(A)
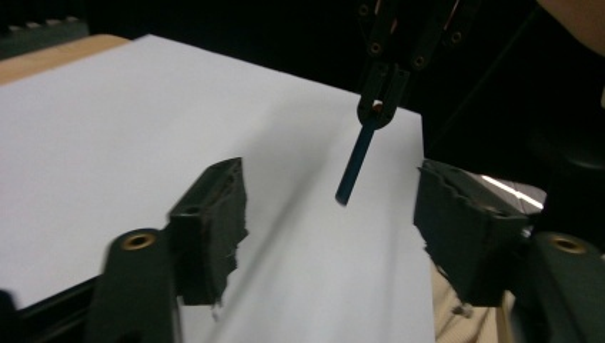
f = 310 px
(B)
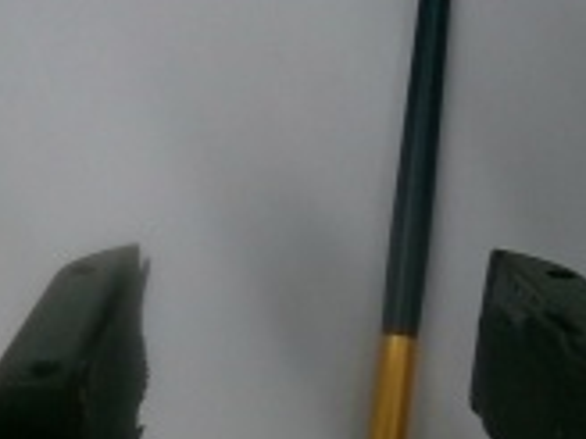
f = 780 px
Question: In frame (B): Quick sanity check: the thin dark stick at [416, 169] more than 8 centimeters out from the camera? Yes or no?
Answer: Yes

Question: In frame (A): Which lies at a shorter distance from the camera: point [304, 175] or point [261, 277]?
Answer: point [261, 277]

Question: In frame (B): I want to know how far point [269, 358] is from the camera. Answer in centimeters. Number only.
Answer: 16.3

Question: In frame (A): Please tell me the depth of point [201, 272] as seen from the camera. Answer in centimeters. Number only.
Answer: 7.2

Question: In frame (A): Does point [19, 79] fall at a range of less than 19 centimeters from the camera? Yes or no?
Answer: No

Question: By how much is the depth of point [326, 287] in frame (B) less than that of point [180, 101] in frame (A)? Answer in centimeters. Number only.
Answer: 23.9

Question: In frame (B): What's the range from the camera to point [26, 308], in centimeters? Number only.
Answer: 16.7

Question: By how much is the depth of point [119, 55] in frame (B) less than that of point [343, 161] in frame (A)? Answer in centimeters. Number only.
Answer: 19.9

